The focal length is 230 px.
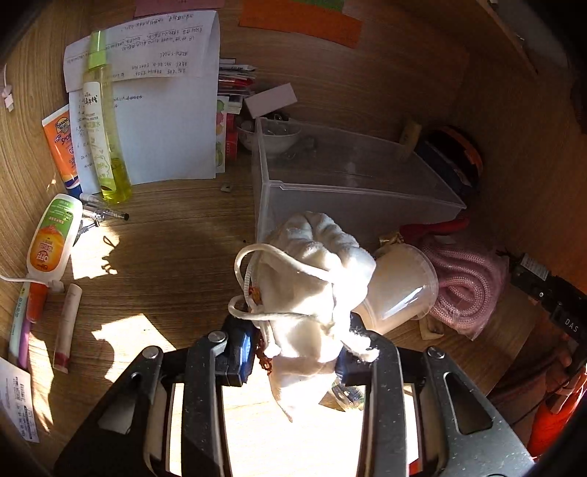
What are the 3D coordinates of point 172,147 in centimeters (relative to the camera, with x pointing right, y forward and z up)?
(-15.3, 24.1, 11.4)

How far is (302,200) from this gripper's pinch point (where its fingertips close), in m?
0.082

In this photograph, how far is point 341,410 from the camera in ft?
0.421

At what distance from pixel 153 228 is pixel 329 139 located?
25.9 cm

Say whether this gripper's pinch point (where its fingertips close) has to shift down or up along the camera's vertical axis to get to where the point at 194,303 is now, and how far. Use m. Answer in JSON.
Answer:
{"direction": "down", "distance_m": 0.020}

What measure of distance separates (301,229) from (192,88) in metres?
0.220

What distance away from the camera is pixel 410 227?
0.198 metres

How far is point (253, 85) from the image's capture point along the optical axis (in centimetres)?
31.4

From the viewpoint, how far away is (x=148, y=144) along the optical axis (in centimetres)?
22.6

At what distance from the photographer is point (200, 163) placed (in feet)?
0.877

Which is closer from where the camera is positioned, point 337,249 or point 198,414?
point 198,414

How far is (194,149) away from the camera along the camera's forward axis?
25.2 cm

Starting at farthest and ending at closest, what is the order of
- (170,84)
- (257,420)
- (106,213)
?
(106,213)
(170,84)
(257,420)

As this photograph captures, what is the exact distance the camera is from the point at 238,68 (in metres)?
0.230

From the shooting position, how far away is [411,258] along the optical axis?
0.158 m

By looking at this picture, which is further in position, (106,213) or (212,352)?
(106,213)

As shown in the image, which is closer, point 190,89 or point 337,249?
point 337,249

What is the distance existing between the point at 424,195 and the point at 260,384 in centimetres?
32.1

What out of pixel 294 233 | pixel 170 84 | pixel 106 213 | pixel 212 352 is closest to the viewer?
pixel 212 352

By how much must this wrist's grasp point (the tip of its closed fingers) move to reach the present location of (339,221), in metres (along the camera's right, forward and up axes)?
(0.043, 0.076, 0.049)

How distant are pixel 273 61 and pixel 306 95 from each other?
89 mm

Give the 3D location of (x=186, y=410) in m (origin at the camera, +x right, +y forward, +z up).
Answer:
(-0.029, 0.042, -0.047)

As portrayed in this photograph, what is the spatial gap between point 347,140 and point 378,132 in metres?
0.183

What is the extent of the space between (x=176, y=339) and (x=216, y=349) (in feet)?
0.342

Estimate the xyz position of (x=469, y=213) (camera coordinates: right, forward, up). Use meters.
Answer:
(0.374, 0.374, 0.051)

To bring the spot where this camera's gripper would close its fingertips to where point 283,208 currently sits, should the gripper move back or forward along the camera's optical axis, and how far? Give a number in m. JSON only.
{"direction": "forward", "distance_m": 0.054}

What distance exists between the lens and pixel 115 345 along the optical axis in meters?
0.125
